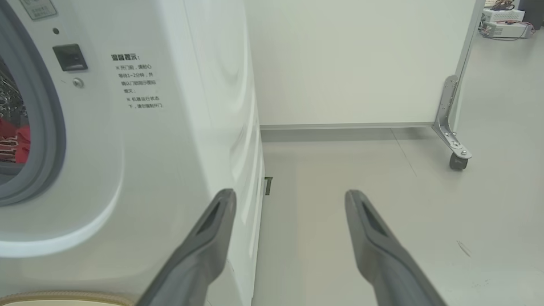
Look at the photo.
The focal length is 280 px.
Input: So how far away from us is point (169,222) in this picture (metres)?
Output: 0.314 m or so.
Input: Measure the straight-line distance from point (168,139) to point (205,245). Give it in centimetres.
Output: Roughly 19.7 cm.
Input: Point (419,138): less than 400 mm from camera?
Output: no
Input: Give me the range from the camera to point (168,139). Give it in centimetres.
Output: Close to 25.3 cm.
